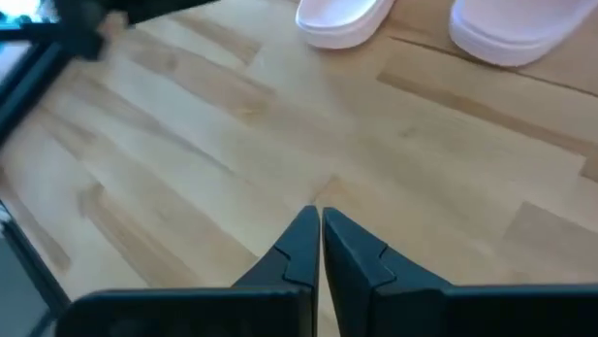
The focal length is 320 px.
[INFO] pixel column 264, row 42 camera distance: 33 centimeters
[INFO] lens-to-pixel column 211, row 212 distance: 28 centimeters
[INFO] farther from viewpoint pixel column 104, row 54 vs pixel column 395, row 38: pixel column 104, row 54
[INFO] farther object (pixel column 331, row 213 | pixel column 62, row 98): pixel column 62, row 98
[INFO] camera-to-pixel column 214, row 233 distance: 27 centimeters
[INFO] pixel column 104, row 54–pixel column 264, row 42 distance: 25 centimeters
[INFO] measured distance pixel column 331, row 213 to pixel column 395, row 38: 23 centimeters
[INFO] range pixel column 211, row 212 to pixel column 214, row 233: 2 centimeters
